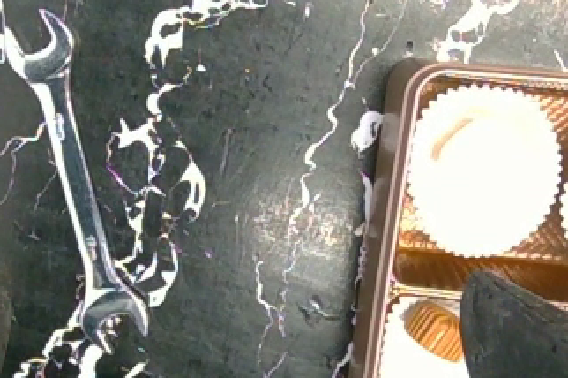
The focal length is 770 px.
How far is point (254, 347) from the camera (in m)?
0.398
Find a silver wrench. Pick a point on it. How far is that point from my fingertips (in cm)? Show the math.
Where the fingertips would meet: pixel (231, 285), depth: about 14.9 cm
Silver wrench: pixel (110, 306), depth: about 39.5 cm
Forward = object depth - fingertip depth = 39.5 - 14.9 = 24.6 cm
Right of the fingertips: about -6.7 cm
Down from the fingertips: about 4.0 cm
Distance = sqrt(forward^2 + right^2 + down^2) = sqrt(24.6^2 + (-6.7)^2 + 4.0^2) = 25.8 cm
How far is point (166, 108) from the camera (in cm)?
37.1
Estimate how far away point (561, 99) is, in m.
0.338
